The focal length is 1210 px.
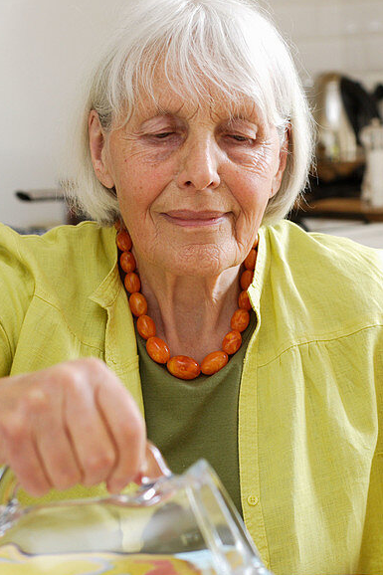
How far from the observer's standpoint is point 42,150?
3.03 m

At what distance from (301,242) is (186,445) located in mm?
301

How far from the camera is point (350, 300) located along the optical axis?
1.40 meters

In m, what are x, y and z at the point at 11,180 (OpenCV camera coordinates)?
(-0.44, -0.26, 2.99)

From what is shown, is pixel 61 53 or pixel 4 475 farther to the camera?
pixel 61 53

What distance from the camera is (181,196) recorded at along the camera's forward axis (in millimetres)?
1330

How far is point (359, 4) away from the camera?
11.4ft

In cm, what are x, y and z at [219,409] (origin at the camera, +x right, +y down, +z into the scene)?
(3, 14, 137)

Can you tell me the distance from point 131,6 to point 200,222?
0.27 meters

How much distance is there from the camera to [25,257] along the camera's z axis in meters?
1.41

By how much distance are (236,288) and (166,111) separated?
24 cm

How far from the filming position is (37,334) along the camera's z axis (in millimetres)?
1361

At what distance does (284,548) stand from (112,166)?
474 millimetres

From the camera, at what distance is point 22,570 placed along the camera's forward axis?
723mm

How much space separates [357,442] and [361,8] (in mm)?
2342

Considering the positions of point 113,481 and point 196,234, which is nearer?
point 113,481

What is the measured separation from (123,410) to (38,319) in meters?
0.61

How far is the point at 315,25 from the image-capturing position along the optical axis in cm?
349

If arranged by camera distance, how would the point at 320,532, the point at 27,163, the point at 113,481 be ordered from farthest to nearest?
the point at 27,163 → the point at 320,532 → the point at 113,481

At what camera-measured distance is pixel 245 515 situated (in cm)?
131

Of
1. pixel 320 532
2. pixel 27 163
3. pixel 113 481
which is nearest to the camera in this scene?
pixel 113 481

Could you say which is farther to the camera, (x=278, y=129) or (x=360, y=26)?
(x=360, y=26)

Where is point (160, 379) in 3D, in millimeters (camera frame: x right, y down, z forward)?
(-35, 105, 1383)
